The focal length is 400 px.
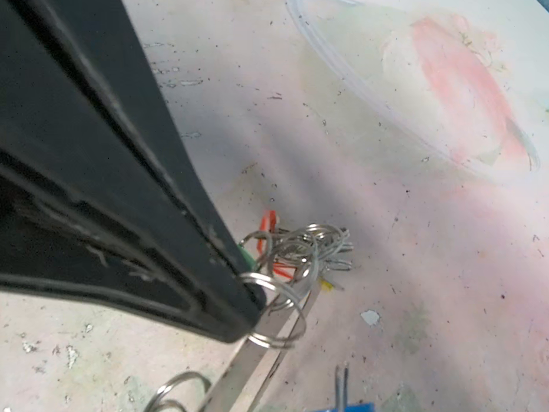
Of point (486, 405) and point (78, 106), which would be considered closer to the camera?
point (78, 106)

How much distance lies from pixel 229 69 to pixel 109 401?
230 millimetres

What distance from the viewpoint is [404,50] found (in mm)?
367

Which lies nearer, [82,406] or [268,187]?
[82,406]

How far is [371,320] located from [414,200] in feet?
0.32

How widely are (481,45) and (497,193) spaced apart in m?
0.17

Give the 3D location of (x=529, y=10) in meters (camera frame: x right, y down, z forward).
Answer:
(0.297, -0.213, 0.423)

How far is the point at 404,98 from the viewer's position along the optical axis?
0.34m

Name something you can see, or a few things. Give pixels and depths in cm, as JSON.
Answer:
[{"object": "small white fleck", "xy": [370, 317], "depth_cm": 25.6}]

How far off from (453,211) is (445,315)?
0.08 meters

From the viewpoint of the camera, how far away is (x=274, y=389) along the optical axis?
233 mm

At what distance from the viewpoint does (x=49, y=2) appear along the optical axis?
7.4 cm

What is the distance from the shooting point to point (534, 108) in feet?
1.17

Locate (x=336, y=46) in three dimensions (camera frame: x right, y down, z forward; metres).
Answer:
(0.059, -0.134, 0.357)

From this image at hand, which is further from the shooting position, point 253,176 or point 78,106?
point 253,176

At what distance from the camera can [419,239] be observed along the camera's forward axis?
0.28 m

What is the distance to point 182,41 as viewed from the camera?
0.34 metres

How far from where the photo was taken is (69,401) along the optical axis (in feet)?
0.73
